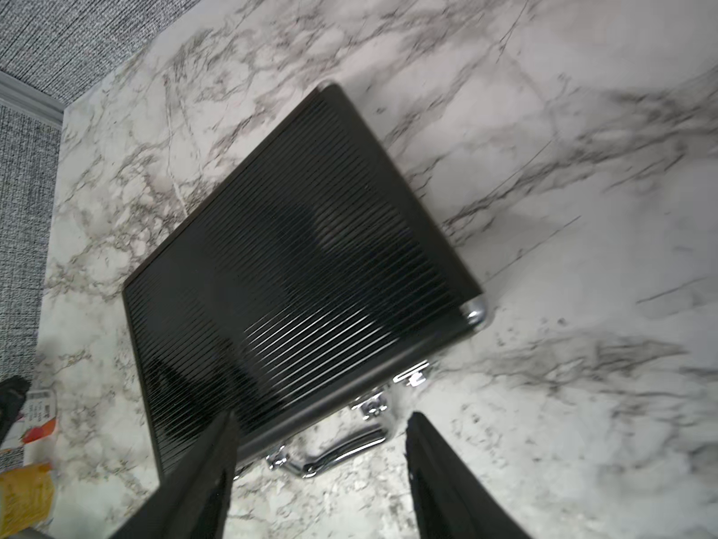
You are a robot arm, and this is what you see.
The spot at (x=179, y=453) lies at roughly 9.4 inches from the camera.
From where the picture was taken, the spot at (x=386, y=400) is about 9.7 inches away.
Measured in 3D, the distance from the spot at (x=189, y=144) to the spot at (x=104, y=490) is 17.2 inches.
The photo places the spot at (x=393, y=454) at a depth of 9.4 inches.
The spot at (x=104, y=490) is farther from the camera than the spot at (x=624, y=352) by 5.8 inches.
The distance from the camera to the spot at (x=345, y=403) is 8.0 inches.
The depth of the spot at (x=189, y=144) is 15.6 inches.
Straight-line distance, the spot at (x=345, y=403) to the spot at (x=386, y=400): 2.2 inches.
